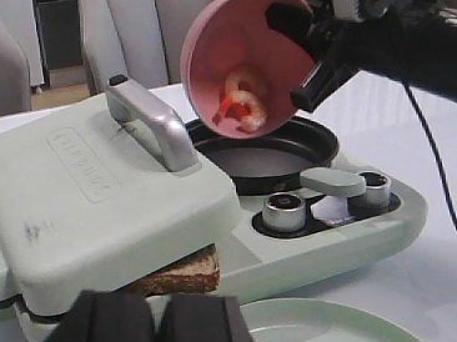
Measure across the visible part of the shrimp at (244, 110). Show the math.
Physical size ≈ 4.4 cm
Edges: (224, 97), (264, 123)
Size in the image = √((264 − 224)² + (123 − 97)²) = 48 px
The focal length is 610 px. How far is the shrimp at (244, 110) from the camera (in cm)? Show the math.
Distance from the camera = focal length × physical size / size in the image = 610 × 4.4 / 48 = 55.9 cm
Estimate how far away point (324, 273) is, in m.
0.482
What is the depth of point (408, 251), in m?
0.556
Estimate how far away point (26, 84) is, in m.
1.258
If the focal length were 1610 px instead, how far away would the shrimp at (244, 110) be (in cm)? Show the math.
Distance from the camera = focal length × physical size / size in the image = 1610 × 4.4 / 48 = 147.6 cm
